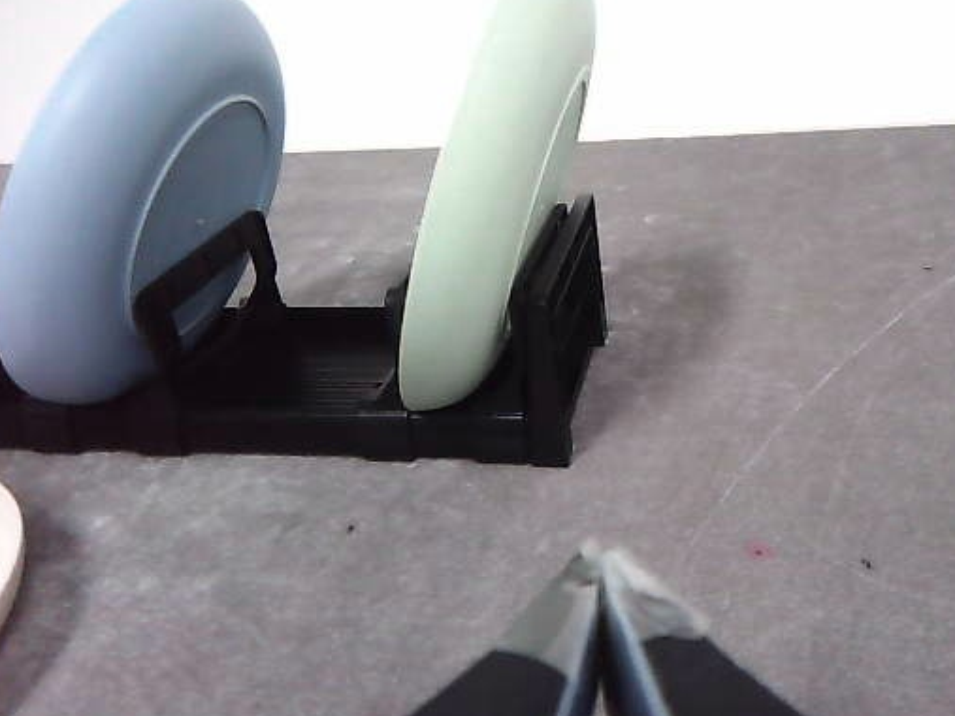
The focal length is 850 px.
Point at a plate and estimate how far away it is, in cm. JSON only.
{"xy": [155, 142], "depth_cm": 32.0}
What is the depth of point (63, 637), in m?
0.30
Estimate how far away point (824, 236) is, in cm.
54.2
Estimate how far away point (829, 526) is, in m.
0.32
